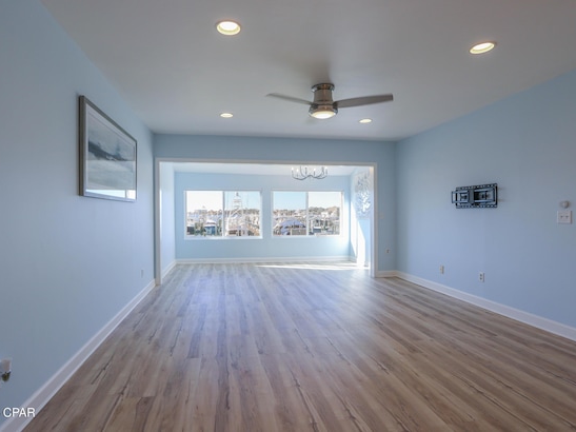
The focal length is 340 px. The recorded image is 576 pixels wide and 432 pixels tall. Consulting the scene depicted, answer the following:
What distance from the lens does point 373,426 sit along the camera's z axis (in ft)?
6.29

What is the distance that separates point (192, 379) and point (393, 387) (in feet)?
4.66

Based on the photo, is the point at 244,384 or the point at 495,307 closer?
the point at 244,384

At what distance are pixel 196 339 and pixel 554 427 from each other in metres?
2.76

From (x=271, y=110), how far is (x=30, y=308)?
3.22 meters

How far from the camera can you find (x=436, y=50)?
277cm

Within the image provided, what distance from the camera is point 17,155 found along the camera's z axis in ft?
6.33

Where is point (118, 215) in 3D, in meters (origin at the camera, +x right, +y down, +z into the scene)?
(-1.82, -0.01, 3.78)

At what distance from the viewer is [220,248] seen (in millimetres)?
8818

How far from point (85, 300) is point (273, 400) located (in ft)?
5.81

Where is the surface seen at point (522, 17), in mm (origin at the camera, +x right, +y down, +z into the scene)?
(1596, -1347, 2283)

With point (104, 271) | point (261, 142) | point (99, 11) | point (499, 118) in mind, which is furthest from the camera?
point (261, 142)

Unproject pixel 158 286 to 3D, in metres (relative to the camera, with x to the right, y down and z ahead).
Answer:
(-2.14, 1.16, 5.80)

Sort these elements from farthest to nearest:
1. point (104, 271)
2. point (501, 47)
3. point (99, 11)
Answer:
1. point (104, 271)
2. point (501, 47)
3. point (99, 11)

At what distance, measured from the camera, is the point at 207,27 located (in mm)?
2466

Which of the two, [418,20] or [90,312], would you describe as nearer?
[418,20]

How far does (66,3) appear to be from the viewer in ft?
7.24

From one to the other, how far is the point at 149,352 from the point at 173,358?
287mm

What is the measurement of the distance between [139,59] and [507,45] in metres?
3.03

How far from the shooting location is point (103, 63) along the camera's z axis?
3092mm

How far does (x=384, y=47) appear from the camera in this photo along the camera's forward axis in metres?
2.75

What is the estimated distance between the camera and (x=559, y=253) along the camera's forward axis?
3.29 metres

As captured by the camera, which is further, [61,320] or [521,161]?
[521,161]
